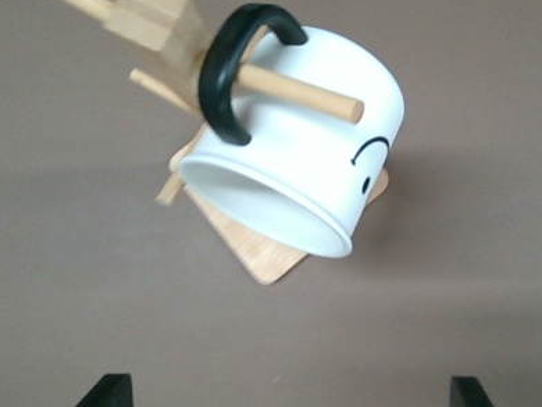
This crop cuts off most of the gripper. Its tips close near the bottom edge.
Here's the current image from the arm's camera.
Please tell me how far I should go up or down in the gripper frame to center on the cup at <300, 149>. Go 7.9 centimeters up.
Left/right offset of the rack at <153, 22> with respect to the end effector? Maybe 5.4 centimeters left.
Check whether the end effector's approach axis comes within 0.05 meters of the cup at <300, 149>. no
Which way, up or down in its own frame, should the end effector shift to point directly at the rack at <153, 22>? Move up.
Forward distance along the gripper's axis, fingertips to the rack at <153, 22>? Around 4.7 centimeters to go.
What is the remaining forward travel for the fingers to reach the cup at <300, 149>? About 8.4 centimeters along the axis.
